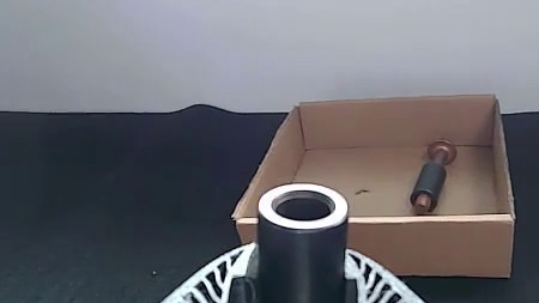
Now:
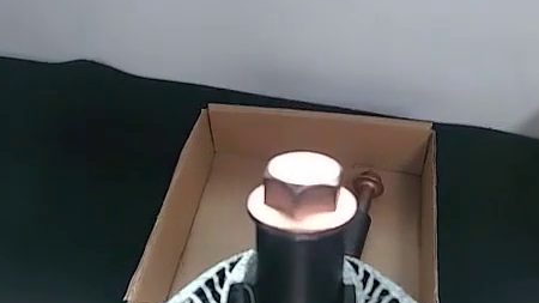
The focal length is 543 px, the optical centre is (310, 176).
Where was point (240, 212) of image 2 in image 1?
[328, 183]
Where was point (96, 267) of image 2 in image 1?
[208, 224]
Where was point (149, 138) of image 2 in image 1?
[250, 146]
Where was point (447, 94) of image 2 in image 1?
[509, 82]
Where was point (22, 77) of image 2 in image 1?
[149, 122]
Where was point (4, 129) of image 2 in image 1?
[134, 152]
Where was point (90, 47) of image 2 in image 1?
[203, 89]
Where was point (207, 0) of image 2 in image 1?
[296, 29]
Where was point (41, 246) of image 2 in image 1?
[163, 215]
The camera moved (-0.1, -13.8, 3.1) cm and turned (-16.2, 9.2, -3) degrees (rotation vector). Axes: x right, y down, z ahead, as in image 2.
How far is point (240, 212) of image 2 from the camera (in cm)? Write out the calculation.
In image 1: (328, 183)
Lens distortion: small
Corrected for the turn = (328, 183) rotated by (16.2, -9.2, 3) degrees = (243, 24)
Shift in y = 24 − 212 = -188 px
Pixels from centre = 24 − 176 = -152 px
Depth = (focal length × move down − pixels from centre × move ahead) ÷ shift = (543 × (-13.8) − (-152) × 3.1) ÷ (-188) = (-7493.4 − (-471.2)) ÷ (-188) = -7022.2 ÷ (-188) = 37.4 cm
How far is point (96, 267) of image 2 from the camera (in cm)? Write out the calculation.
In image 1: (208, 224)
Lens distortion: small
Corrected for the turn = (208, 224) rotated by (16.2, -9.2, 3) degrees = (113, 59)
Shift in y = 59 − 267 = -208 px
Pixels from centre = 59 − 176 = -117 px
Depth = (focal length × move down − pixels from centre × move ahead) ÷ shift = (543 × (-13.8) − (-117) × 3.1) ÷ (-208) = (-7493.4 − (-362.7)) ÷ (-208) = -7130.7 ÷ (-208) = 34.3 cm
